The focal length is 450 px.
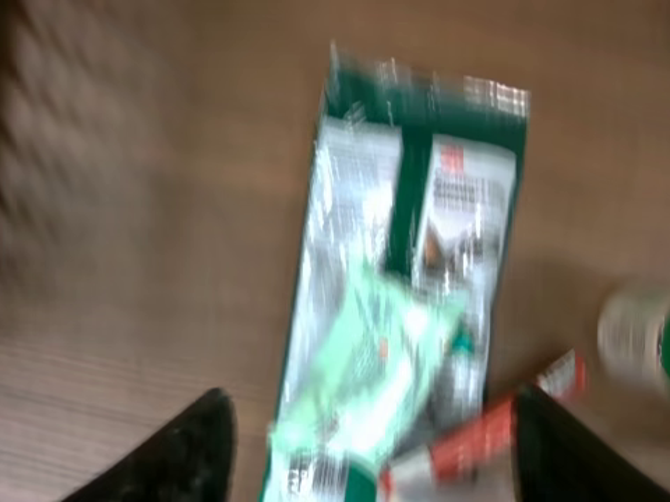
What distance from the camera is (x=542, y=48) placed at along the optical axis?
1.008ft

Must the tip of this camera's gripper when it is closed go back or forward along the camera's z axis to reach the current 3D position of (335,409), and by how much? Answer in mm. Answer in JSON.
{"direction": "forward", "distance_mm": 148}

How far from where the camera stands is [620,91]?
1.009 feet

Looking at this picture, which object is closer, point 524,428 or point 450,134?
point 524,428

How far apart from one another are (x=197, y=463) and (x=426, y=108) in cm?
26.5

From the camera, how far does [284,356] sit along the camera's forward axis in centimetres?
28.9

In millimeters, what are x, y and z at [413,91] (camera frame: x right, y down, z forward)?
(53, -107, 299)

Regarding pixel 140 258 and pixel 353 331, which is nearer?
pixel 353 331

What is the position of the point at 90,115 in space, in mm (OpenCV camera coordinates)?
(-151, -84, 294)

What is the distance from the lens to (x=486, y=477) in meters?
0.290

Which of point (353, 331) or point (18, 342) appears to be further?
point (18, 342)

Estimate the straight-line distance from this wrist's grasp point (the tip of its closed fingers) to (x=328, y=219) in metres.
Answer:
0.197

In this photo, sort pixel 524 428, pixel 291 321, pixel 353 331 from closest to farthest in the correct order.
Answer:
pixel 524 428 → pixel 353 331 → pixel 291 321

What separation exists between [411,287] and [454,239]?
4.2 centimetres

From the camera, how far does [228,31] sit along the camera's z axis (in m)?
0.301

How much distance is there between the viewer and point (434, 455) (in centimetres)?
26.3

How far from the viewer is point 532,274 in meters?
0.298

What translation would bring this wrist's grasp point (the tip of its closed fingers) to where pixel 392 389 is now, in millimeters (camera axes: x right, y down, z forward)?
(23, 39, 142)

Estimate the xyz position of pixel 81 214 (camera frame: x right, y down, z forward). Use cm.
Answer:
(-15.4, -2.3, 29.0)

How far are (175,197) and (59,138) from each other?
7.8 cm

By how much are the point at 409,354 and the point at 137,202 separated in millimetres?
190

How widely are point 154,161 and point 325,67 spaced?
12.5 centimetres

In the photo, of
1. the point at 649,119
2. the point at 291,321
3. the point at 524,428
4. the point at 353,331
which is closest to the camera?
the point at 524,428

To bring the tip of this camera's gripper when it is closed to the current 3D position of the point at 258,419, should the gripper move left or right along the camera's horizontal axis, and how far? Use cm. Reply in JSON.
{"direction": "left", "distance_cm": 5.4}

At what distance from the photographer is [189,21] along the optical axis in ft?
0.984

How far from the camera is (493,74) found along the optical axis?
0.305m

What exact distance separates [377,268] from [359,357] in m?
0.059
